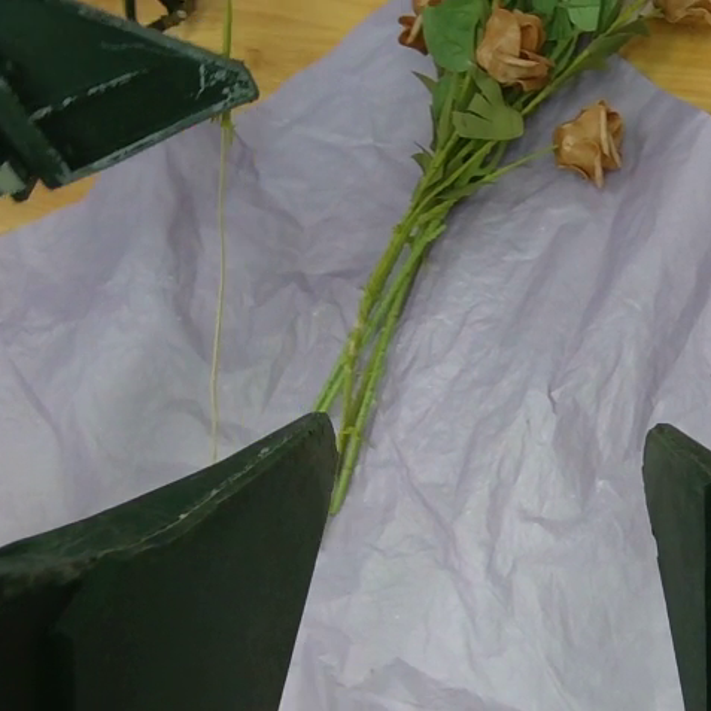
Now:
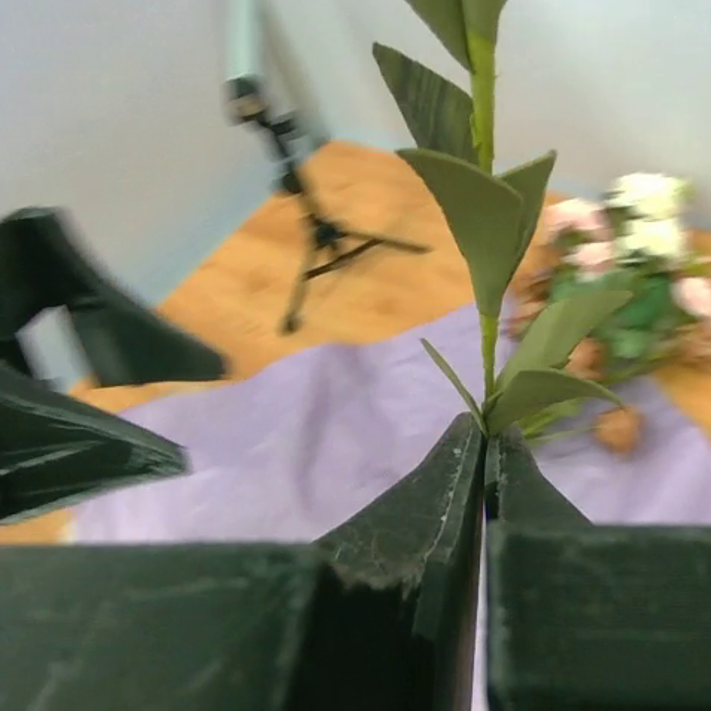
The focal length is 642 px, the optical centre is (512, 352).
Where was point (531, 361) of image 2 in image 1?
moved
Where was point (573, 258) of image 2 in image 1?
out of view
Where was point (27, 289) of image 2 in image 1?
out of view
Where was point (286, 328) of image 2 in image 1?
hidden
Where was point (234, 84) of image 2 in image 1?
out of view
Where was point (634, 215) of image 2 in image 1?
out of view
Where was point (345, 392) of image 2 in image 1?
[216, 183]
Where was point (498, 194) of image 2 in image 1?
moved
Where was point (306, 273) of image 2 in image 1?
hidden
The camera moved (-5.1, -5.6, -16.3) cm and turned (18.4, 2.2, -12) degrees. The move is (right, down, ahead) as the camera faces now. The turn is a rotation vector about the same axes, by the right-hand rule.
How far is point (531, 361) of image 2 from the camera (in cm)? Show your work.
Same point in image 1: it moved, so can't triangulate
Depth by eye: about 13.8 cm
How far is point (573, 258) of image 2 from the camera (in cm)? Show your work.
Same point in image 1: out of view, so can't triangulate
Depth by eye: about 65.1 cm
